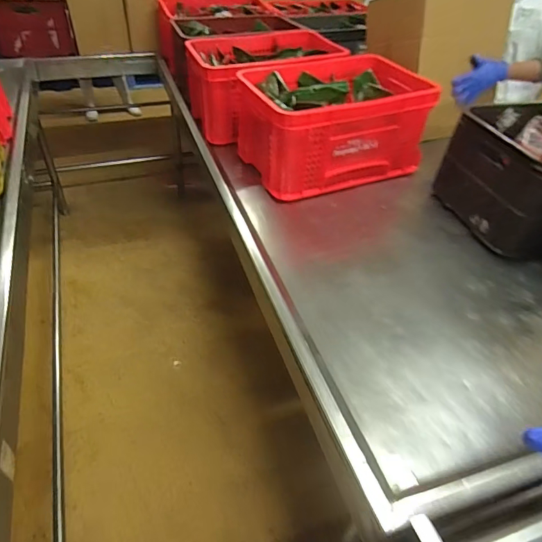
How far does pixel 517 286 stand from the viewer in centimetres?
98.3

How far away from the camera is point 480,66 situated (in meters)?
1.415

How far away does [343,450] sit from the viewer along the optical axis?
66.7 cm

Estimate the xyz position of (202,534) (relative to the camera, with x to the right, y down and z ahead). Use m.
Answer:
(-0.215, 0.823, 1.250)

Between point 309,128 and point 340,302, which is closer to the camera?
point 340,302

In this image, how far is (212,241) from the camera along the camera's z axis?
2.204 metres

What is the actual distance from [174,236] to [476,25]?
1.640m

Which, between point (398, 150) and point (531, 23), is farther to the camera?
point (531, 23)

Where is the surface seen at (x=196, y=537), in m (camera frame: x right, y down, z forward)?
(-0.231, 0.830, 1.245)

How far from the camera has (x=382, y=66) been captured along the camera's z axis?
4.157 ft

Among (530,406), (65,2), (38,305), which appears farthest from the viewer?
(65,2)

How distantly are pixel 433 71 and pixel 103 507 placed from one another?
1.764 m

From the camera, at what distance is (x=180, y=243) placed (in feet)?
7.422

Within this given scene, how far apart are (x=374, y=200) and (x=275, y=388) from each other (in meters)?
0.764

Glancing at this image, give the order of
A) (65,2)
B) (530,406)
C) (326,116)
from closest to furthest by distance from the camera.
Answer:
1. (530,406)
2. (326,116)
3. (65,2)

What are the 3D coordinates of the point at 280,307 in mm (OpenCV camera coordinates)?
(20, 79, 880)

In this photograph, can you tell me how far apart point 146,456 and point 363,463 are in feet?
3.268

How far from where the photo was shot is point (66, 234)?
2312 millimetres

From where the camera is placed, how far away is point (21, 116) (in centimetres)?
147.1

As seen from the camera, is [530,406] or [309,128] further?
[309,128]

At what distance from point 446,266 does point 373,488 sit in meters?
0.572

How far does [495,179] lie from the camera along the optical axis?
1042 millimetres

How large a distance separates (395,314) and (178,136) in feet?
6.320
